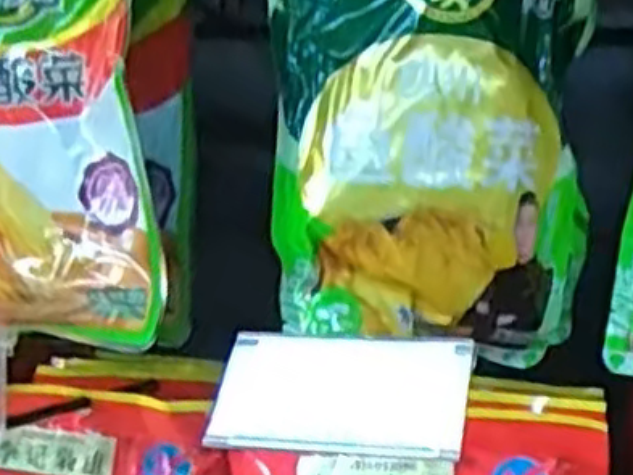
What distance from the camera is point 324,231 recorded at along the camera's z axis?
41.8cm

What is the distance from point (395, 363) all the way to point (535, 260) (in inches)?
6.23

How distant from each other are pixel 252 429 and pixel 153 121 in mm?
196

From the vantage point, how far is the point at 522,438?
1.300 feet

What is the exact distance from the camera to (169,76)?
45.7 centimetres

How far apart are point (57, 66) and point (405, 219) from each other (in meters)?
0.17

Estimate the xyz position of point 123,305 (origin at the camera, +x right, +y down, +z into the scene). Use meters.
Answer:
(-0.083, 0.030, 0.431)

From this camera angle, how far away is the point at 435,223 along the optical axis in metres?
0.42

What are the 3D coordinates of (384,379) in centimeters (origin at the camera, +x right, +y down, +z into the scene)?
(2.1, 4.5, 30.4)

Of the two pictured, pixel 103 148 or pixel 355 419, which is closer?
pixel 355 419

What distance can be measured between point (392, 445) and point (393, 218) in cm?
14.6

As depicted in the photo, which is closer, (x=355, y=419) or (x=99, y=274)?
(x=355, y=419)

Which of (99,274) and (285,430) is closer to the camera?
(285,430)

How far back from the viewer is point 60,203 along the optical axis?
442 mm

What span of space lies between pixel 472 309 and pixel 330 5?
0.15 m

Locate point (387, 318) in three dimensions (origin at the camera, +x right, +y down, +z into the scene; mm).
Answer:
(31, 35, 420)

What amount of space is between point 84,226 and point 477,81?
0.597ft

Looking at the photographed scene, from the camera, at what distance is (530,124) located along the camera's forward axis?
0.42 m

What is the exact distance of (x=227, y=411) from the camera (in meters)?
0.31

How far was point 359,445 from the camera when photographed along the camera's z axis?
29.0 cm

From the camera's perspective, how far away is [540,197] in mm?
437
